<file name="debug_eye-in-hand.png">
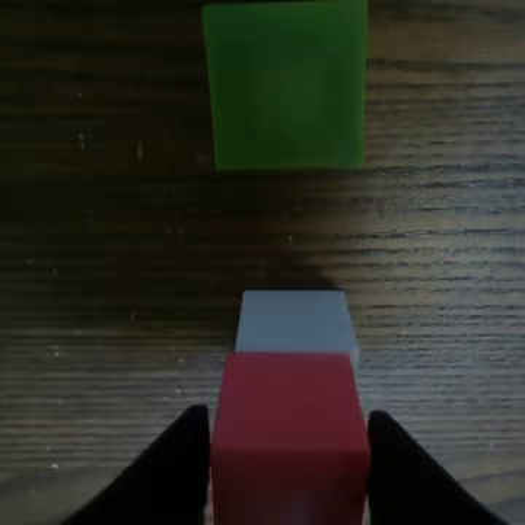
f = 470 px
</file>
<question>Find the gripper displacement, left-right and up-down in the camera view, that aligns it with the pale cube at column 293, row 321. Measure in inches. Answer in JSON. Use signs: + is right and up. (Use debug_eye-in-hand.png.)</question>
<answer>{"right_in": 0.1, "up_in": 0.6}</answer>
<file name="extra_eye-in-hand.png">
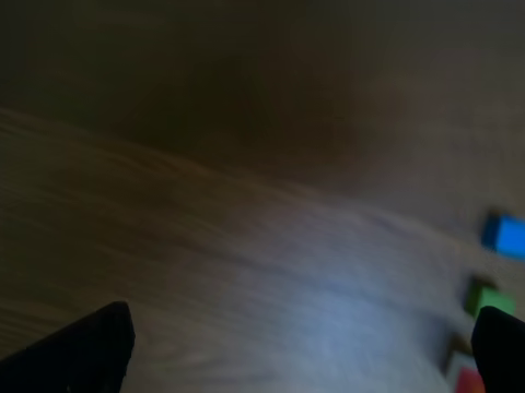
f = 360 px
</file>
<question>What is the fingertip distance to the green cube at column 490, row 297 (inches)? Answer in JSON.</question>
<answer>{"value_in": 10.3}</answer>
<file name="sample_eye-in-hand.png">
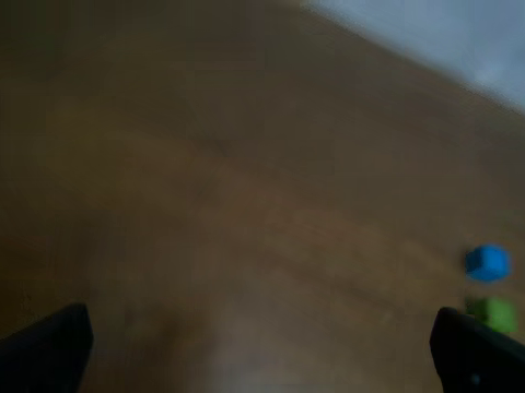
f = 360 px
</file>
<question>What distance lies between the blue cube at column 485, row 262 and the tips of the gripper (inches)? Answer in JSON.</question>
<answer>{"value_in": 13.6}</answer>
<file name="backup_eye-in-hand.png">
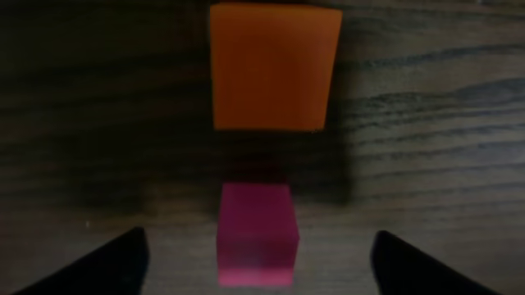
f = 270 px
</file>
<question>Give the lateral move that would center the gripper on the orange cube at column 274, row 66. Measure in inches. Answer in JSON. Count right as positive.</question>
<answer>{"right_in": 0.2}</answer>
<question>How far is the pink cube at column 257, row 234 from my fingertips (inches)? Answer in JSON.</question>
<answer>{"value_in": 0.7}</answer>
